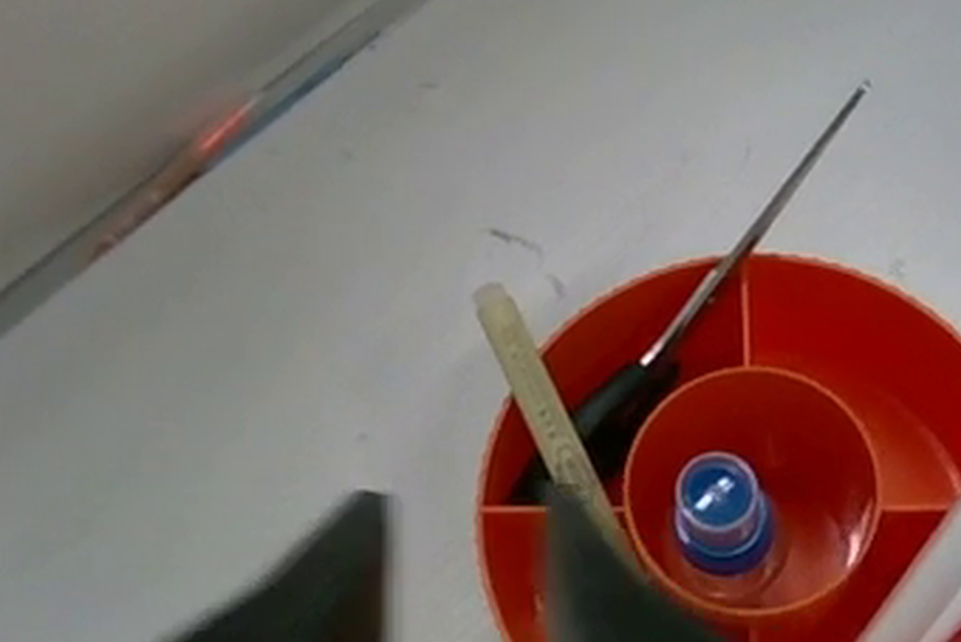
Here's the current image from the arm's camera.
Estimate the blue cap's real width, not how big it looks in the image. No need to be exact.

Just about 2 centimeters.

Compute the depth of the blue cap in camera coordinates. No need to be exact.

About 25 centimeters.

